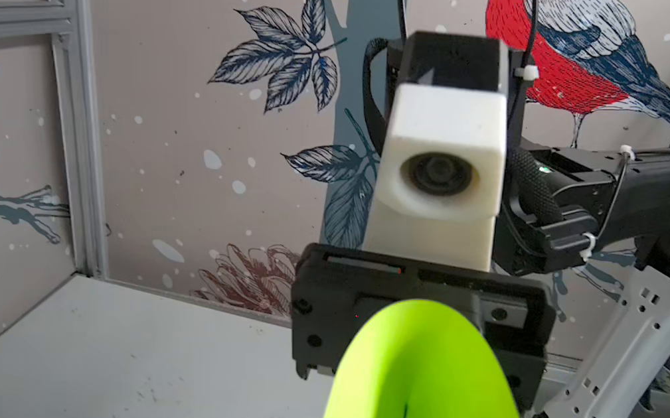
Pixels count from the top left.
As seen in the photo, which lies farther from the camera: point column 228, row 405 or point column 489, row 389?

Point column 228, row 405 lies farther out.

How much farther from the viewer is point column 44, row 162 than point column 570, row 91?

132 mm farther.

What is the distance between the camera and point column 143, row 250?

I'd say 870 mm.

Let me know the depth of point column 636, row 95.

I'd estimate 627 mm.

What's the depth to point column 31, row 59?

The camera is 695 mm from point column 31, row 59.

